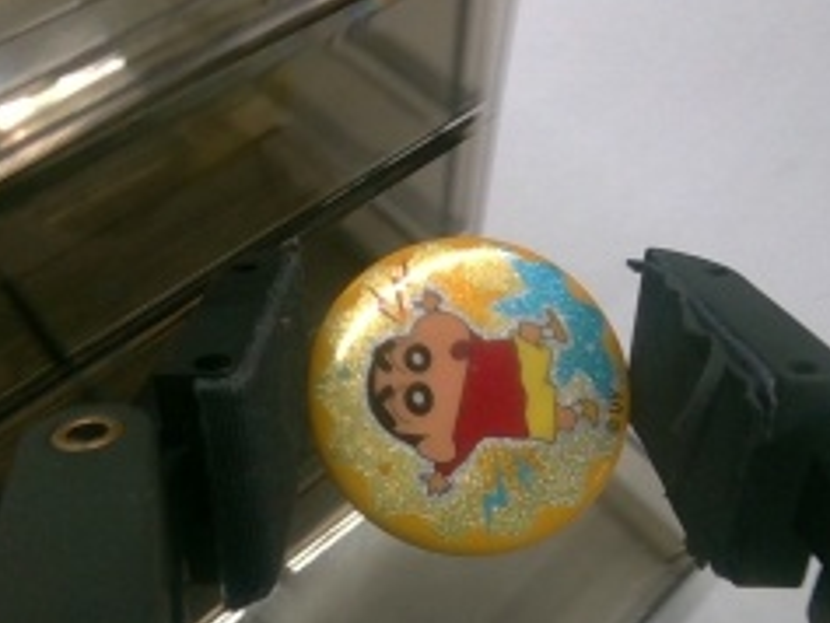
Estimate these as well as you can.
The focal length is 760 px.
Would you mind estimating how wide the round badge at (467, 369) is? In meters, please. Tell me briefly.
The width of the round badge at (467, 369) is 0.040 m.
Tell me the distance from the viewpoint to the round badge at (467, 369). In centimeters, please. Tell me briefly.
The distance from the camera to the round badge at (467, 369) is 9.3 cm.
